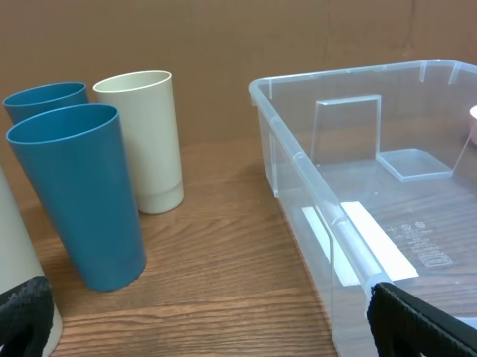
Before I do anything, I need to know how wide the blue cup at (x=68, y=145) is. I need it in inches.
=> I'd say 2.9 inches.
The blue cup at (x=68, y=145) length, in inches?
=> Around 7.1 inches long.
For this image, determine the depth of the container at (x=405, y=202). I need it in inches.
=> About 15.1 inches.
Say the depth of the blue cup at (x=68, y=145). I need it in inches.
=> Looks like 9.2 inches.
